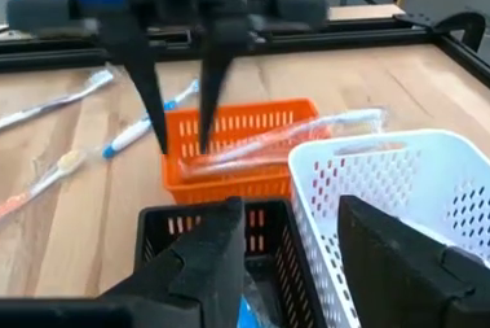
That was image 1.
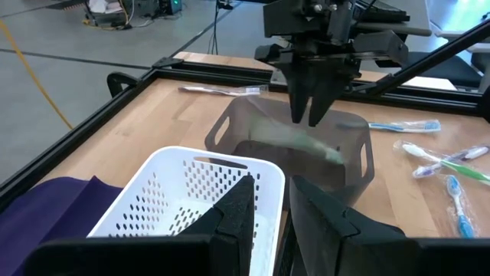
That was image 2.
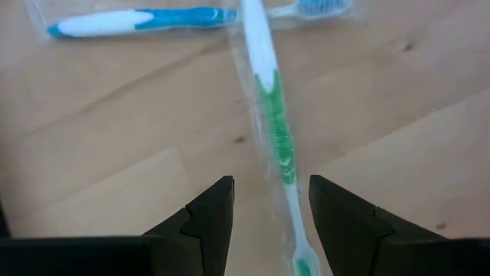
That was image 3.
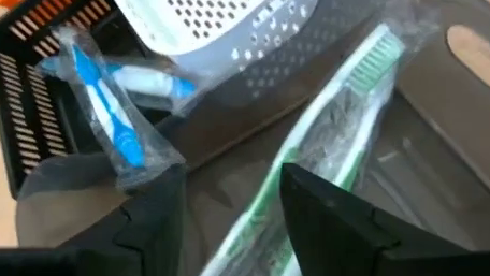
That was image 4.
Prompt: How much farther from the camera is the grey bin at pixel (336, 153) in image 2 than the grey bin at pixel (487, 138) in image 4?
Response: 23.9 cm.

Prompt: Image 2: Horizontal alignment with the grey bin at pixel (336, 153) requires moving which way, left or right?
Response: Right.

